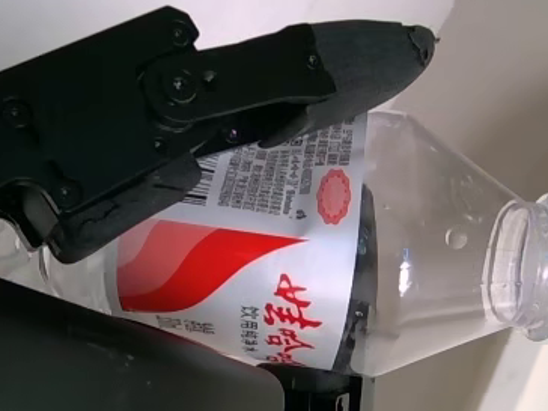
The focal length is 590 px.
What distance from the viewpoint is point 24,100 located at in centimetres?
7.4

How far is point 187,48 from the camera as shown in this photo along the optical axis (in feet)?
0.283

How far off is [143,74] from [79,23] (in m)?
0.156

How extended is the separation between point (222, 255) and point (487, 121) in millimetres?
796

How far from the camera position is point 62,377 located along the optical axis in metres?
0.060

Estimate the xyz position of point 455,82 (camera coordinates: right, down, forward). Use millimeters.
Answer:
(254, -173, 850)

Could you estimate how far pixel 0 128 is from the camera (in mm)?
72

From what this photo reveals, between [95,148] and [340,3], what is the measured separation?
400mm

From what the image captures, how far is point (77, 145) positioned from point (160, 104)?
0.013 metres

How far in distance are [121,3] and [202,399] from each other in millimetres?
197

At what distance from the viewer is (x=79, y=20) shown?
0.718ft

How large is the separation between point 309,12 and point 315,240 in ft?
1.051

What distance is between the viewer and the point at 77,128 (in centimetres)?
7.7

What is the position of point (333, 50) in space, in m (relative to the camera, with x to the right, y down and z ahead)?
(0.010, -0.025, 0.098)

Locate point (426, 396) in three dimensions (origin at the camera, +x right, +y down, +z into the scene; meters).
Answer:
(0.176, 0.221, 0.684)

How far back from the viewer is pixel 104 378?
0.212ft

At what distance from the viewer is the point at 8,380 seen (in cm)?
5.6

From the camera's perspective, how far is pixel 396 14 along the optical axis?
589 millimetres
